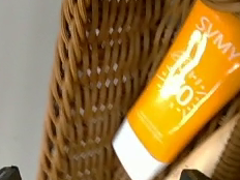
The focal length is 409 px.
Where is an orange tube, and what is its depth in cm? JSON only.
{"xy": [190, 87], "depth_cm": 18.2}
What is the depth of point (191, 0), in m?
0.193
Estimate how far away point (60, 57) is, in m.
0.203
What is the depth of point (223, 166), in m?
0.135
